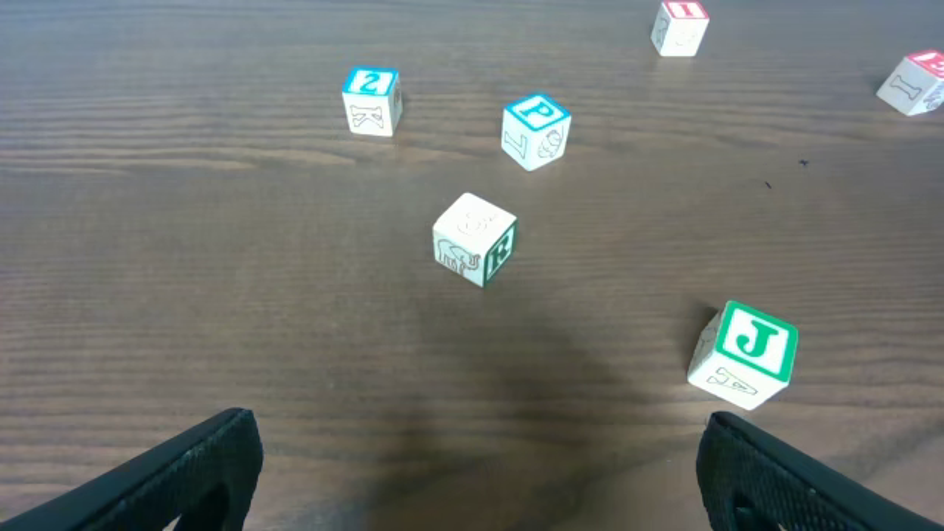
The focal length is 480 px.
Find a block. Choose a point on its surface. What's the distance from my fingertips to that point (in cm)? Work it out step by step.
Where the fingertips would meet: at (470, 435), depth ≈ 9.5 cm
Block: at (745, 351), depth ≈ 19.3 cm
Forward = object depth − fingertip depth = 19.3 − 9.5 = 9.8 cm
Right of the fingertips ≈ 11.0 cm
Down from the fingertips ≈ 0.1 cm
Straight-line distance = √(forward² + right² + down²) = √(9.8² + 11.0² + 0.1²) = 14.7 cm
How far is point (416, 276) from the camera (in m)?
0.25
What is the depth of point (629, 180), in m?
0.29
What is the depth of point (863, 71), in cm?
37.6
